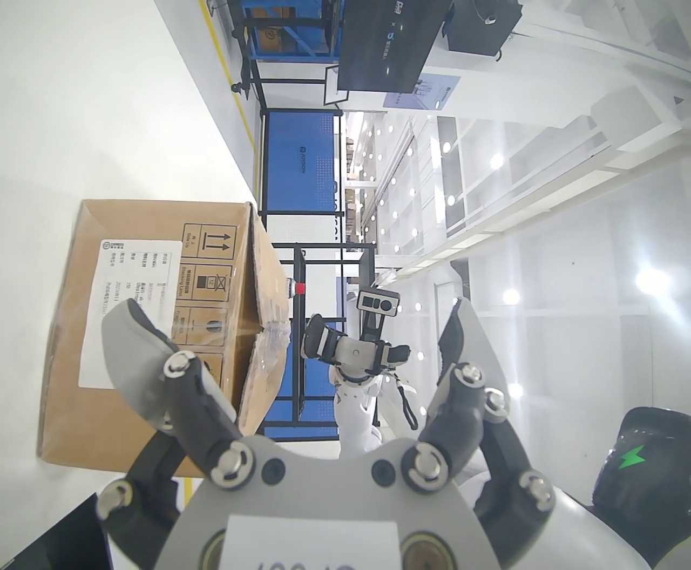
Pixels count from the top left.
Which one is closer to the lens, the small white sticker at (x=257, y=543) or the cardboard box at (x=202, y=270), in this image? The small white sticker.
Grasp planning: width of the labelled box at (x=202, y=240)? 31 mm.
Please, the length of the labelled box at (x=202, y=240)? 46 mm.
